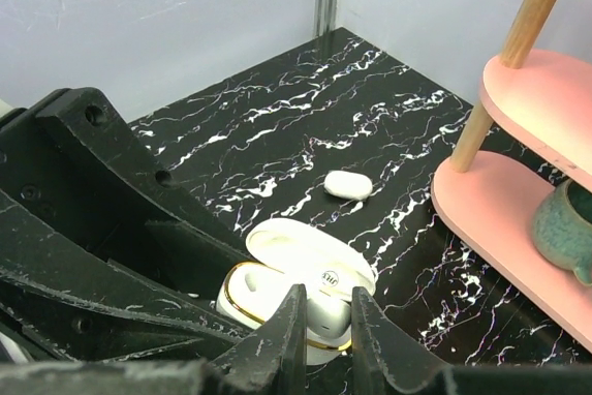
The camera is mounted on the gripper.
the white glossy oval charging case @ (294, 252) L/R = left
